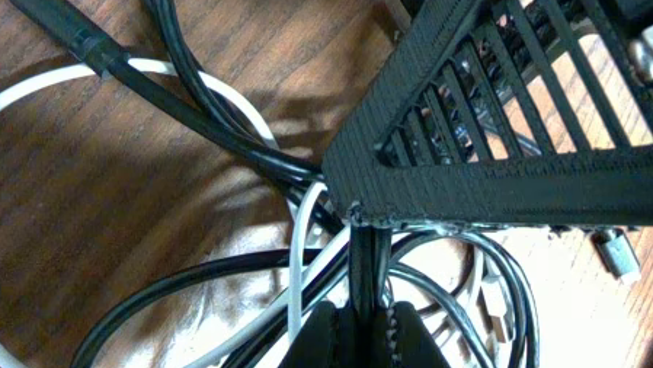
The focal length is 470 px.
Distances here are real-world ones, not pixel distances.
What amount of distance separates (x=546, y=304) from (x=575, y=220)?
14.6 cm

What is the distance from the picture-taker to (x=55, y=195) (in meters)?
0.12

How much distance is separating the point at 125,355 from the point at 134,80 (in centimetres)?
7.1

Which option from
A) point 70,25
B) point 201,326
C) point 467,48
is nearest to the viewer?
point 467,48

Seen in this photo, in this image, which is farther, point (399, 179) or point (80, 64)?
point (80, 64)

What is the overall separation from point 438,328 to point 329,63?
3.84 inches

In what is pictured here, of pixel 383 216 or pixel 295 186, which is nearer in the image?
pixel 383 216

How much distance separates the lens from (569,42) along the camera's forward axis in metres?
0.07

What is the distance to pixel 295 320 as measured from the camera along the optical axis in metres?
0.13

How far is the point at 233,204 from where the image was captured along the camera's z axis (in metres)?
0.14

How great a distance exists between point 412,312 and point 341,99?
8.1cm

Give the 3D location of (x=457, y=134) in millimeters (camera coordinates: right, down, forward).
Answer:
(22, -8, 79)

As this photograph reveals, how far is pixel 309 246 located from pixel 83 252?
59mm

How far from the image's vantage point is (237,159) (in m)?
0.14

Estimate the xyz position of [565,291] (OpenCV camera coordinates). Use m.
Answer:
(0.099, 0.045, 0.190)

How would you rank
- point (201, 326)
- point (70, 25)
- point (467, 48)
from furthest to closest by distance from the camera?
point (201, 326)
point (70, 25)
point (467, 48)

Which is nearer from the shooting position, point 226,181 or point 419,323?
point 419,323

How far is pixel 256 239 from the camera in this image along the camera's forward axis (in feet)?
0.46

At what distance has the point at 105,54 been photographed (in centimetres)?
11.6

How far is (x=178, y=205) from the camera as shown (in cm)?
13.2

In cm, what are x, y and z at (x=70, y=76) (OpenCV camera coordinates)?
(-6.2, -2.6, 11.8)

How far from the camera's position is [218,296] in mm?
137
